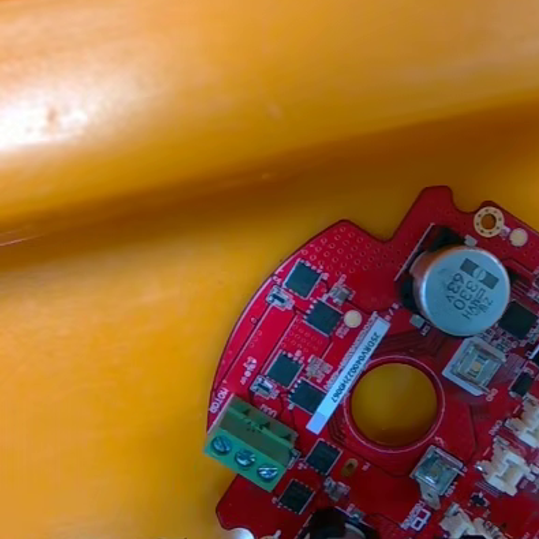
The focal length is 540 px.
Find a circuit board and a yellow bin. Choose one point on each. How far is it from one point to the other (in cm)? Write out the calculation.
Circuit board: pixel (515, 456), depth: about 10.8 cm
Yellow bin: pixel (167, 101), depth: about 10.0 cm
Offset across the image: about 9.7 cm
Depth offset = 10.8 - 10.0 = 0.8 cm
Straight-line distance = sqrt(offset across the image^2 + depth offset^2) = sqrt(9.7^2 + 0.8^2) = 9.7 cm
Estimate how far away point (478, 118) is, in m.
0.109
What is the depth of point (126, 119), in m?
0.100
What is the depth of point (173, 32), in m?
0.098
